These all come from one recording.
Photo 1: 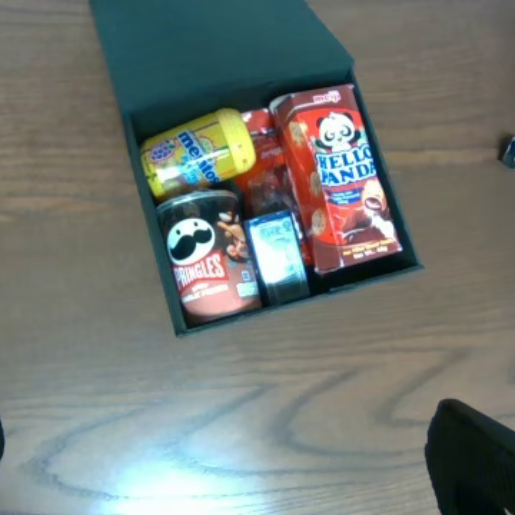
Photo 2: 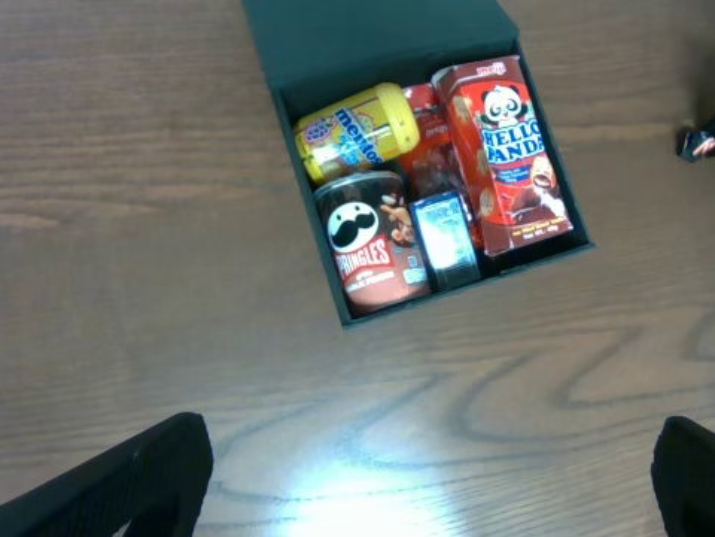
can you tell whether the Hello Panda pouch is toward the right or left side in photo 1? right
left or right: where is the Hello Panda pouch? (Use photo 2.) right
